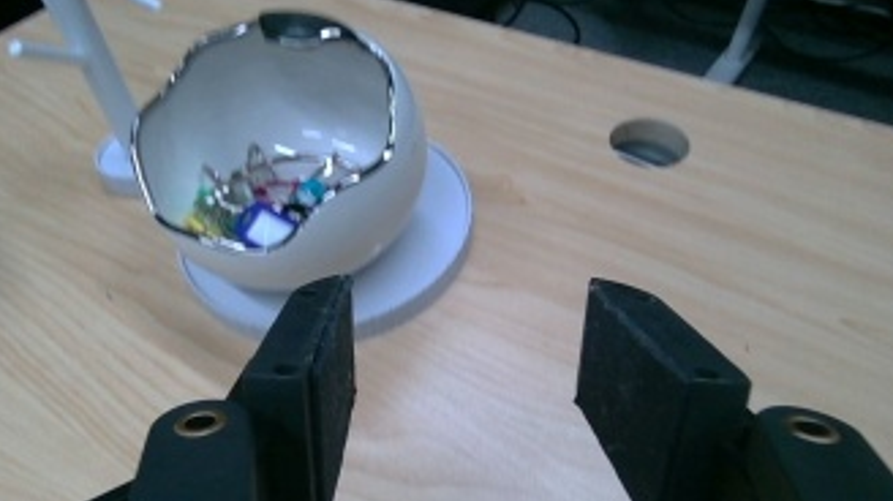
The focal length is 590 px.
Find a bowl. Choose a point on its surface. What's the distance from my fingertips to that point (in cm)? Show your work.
Where the fingertips would meet: pixel (467, 339), depth ≈ 11.2 cm
Bowl: pixel (279, 134), depth ≈ 33.3 cm
Forward = object depth − fingertip depth = 33.3 − 11.2 = 22.1 cm
Right of the fingertips ≈ -8.9 cm
Down from the fingertips ≈ -10.2 cm
Straight-line distance = √(forward² + right² + down²) = √(22.1² + (-8.9)² + (-10.2)²) = 25.9 cm
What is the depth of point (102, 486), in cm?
26.3
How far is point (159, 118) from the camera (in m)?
0.288
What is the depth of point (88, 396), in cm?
29.1
